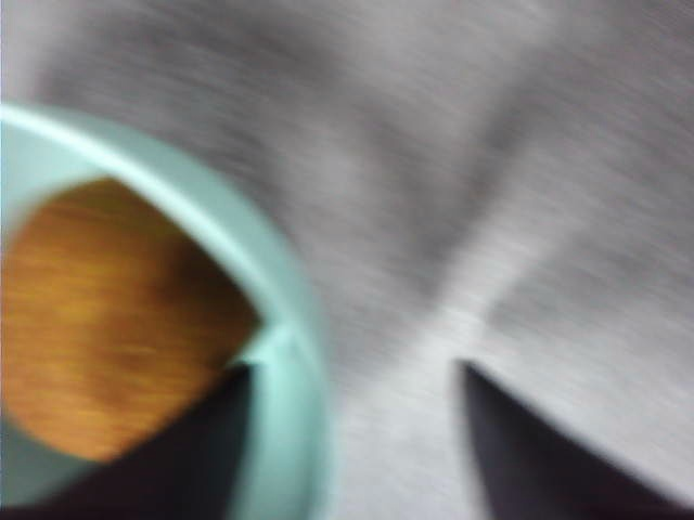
1. Which one's further back, the orange-brown fruit at 108,313 or the surface at 185,161?
the surface at 185,161
2. How far is the surface at 161,360 from where the picture was taken (centimetres)?
about 10.0 cm
3. dist the surface at 185,161 to the orange-brown fruit at 108,313 (centimetres)?
about 4.3 cm
4. How far away from the viewer does the surface at 74,353 sit (centimetres)?
about 10.2 cm
5. Now determine: the surface at 168,54 or the surface at 362,460, which is farther from the camera?
the surface at 362,460
6. Given 4 cm, is the surface at 148,203 nearer the camera than that?
no
7. Depth to the surface at 190,462, please. (Unit: centimetres)
about 8.1 cm
